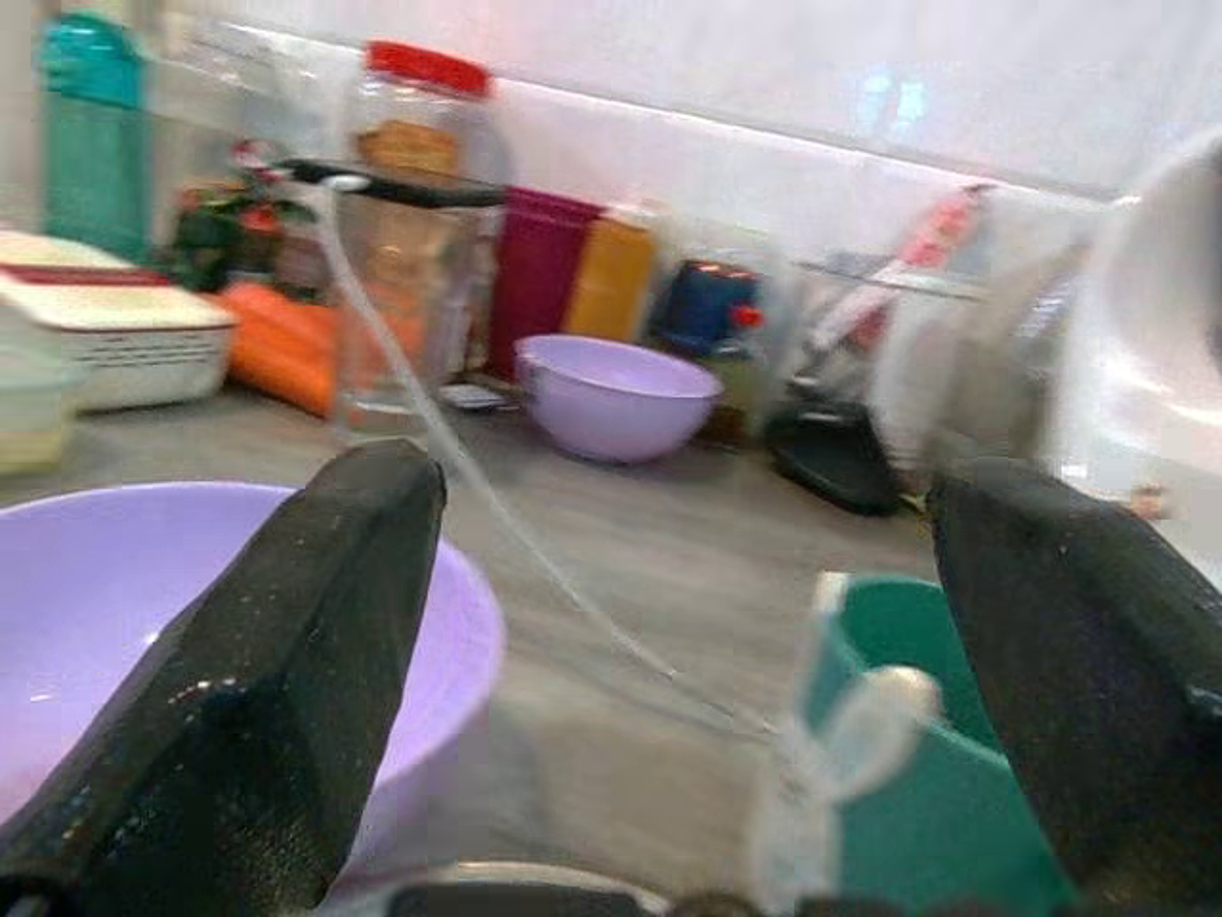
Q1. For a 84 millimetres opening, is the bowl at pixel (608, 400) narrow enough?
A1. No

